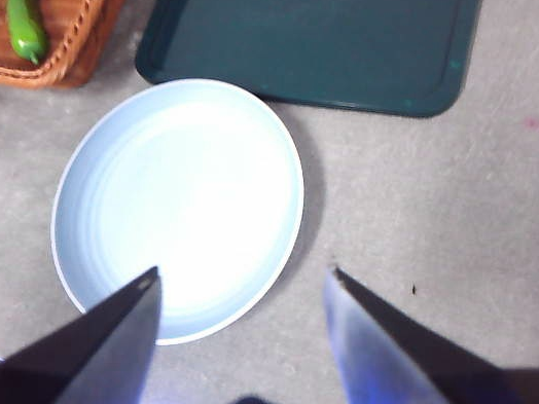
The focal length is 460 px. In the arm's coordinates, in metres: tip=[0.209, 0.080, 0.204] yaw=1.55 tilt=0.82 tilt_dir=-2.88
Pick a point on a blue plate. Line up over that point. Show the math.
Blue plate: at (179, 206)
Where the gripper would land: (329, 352)
Offset right in the picture ≈ -0.107 m
Offset up in the picture ≈ 0.108 m
Picture right, in the arm's axes = (cos(yaw), sin(yaw)) = (cos(1.55), sin(1.55)) = (0.021, 1.000)
Picture up, in the arm's axes = (-sin(yaw), cos(yaw)) = (-1.000, 0.021)
Move = offset right × picture right + offset up × picture up = -0.107 × (0.021, 1.000) + 0.108 × (-1.000, 0.021) = (-0.110, -0.105) m
Goal = tip + move = (0.209, 0.080) + (-0.110, -0.105) = (0.099, -0.025) m
Distance to move = √((-0.110)² + (-0.105)²) = 0.152 m
Already lined up (within 0.02 m)? 0.152 ≥ 0.02, so no
